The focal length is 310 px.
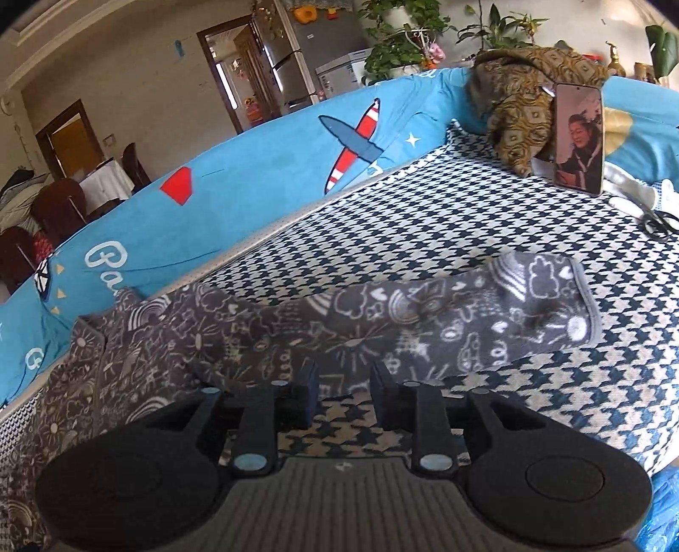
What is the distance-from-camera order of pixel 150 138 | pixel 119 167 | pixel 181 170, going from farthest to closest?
pixel 150 138 > pixel 119 167 > pixel 181 170

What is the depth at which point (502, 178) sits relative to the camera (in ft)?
1.337

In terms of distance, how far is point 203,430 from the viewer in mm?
67

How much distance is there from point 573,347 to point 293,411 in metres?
0.210

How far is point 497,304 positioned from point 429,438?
0.632ft

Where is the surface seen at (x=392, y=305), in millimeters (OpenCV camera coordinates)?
(46, 9, 285)

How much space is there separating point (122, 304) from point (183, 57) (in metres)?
4.266

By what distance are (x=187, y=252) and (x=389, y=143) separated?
0.408 metres

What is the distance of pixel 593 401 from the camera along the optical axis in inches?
6.15

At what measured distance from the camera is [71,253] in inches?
16.07

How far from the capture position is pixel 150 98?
289.5 cm

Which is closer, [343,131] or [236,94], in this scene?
[343,131]

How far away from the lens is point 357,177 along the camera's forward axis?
53.6 centimetres

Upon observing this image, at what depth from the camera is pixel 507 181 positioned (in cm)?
39.9

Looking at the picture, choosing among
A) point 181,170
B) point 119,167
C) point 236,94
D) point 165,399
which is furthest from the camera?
point 236,94

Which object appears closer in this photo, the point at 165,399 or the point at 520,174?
the point at 165,399

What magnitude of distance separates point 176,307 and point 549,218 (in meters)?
0.485

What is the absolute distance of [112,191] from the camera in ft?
4.955

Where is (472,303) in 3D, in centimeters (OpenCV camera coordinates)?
(10.2, 0.7, 23.3)

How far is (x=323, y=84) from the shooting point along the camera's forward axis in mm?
1847

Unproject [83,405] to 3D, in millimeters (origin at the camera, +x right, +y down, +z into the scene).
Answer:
(-357, 153, 308)

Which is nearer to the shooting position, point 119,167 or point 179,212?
point 179,212

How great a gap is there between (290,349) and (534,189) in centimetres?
37.7
